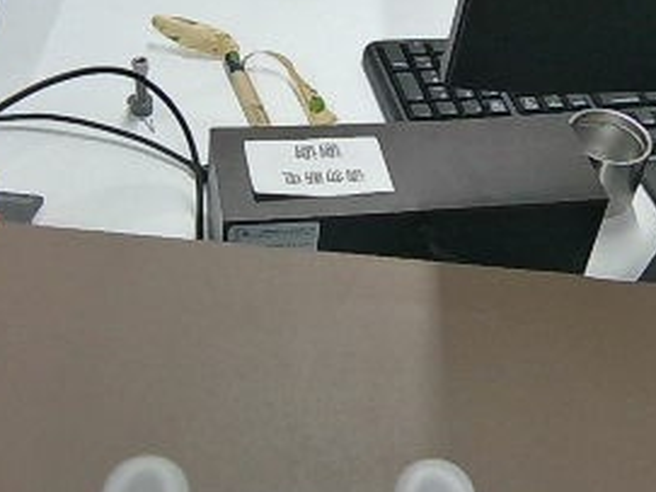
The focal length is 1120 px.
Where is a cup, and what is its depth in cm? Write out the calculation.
Location: (613, 141)
Opposite edges: (602, 110), (634, 191)
Span in pixels = √((634 - 602)² + (191 - 110)²) = 87 px
Physical span ≈ 5.9 cm
Depth = focal length × physical span / span in pixels = 1120 × 5.9 / 87 = 76.0 cm
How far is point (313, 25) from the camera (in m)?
0.872
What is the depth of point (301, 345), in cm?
49.4
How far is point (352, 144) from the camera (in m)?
0.664
